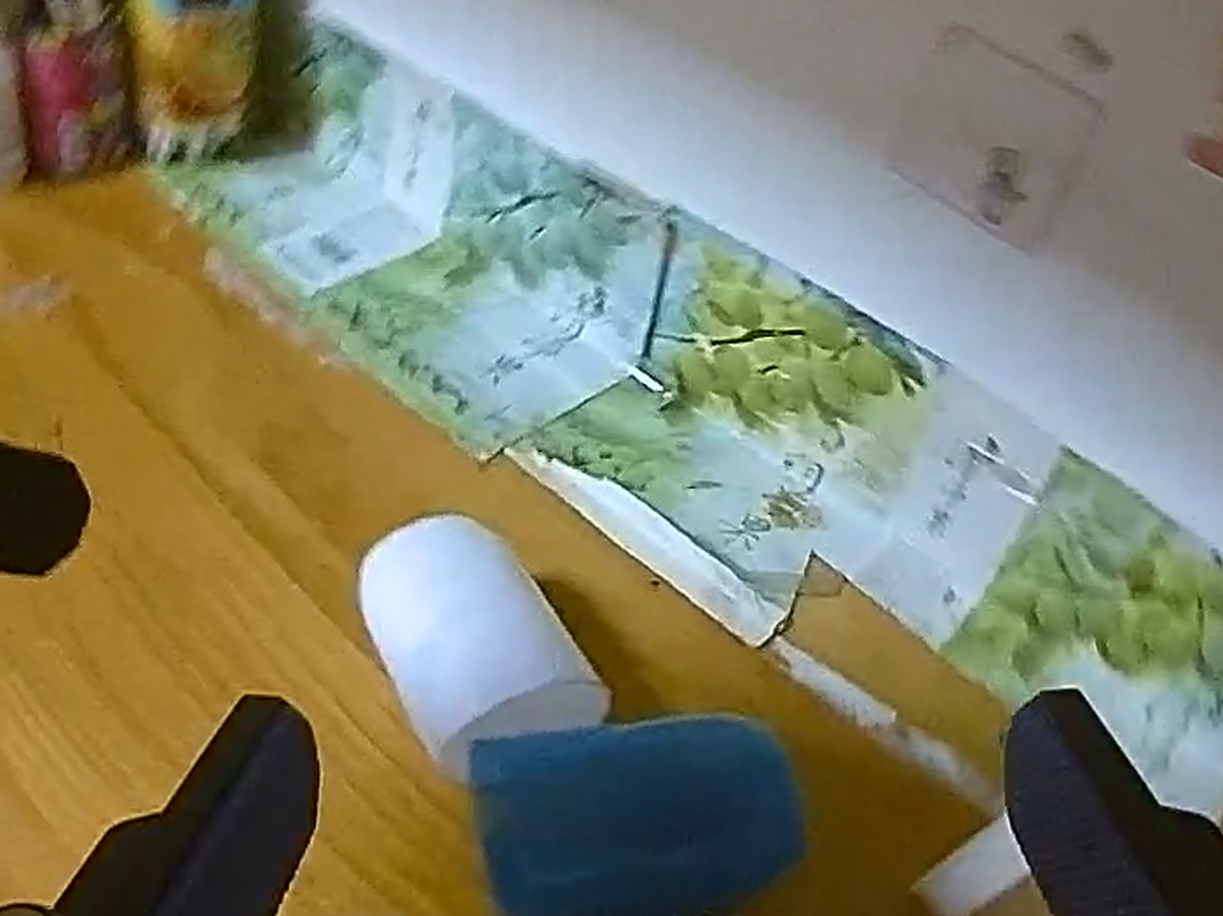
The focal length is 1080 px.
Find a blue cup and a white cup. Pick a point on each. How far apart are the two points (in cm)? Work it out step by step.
Blue cup: at (683, 813), depth ≈ 32.5 cm
White cup: at (478, 655), depth ≈ 35.2 cm
Gap in the image plane ≈ 8.2 cm
Depth gap = 35.2 - 32.5 = 2.7 cm
Straight-line distance = √(gap in the image plane² + depth gap²) = √(8.2² + 2.7²) = 8.6 cm
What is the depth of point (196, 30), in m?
0.57
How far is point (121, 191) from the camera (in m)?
0.60
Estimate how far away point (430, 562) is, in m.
0.38
